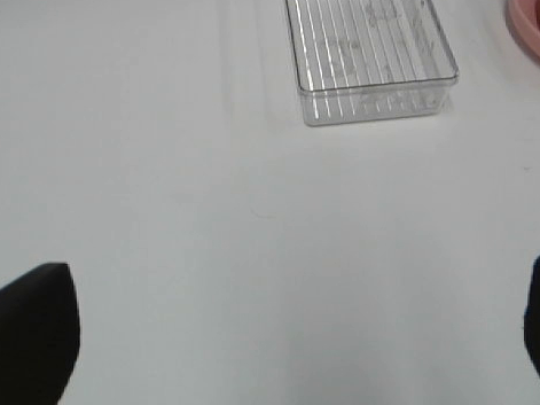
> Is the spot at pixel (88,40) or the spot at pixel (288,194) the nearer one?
spot at pixel (288,194)
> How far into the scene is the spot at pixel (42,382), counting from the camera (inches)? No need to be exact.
4
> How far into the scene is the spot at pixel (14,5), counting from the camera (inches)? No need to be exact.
22
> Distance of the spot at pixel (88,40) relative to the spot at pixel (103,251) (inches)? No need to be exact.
9
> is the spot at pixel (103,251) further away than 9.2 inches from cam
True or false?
true
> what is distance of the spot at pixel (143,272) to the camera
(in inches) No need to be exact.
16
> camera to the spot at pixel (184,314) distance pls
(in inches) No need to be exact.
16
